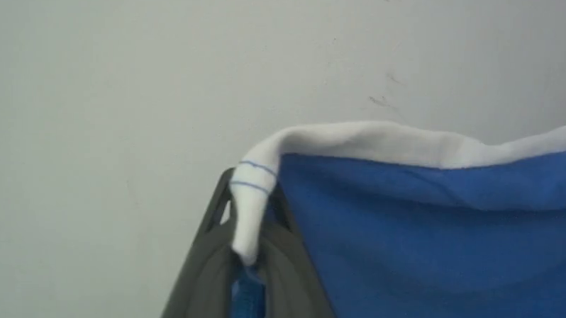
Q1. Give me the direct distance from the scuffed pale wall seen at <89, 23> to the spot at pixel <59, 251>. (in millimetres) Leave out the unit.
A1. 230

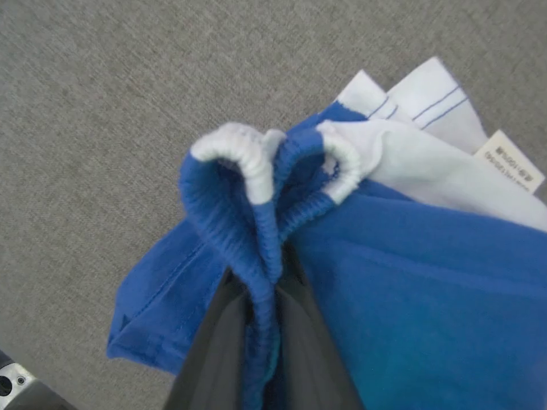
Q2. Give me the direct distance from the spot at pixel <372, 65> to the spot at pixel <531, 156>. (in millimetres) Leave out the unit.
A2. 86

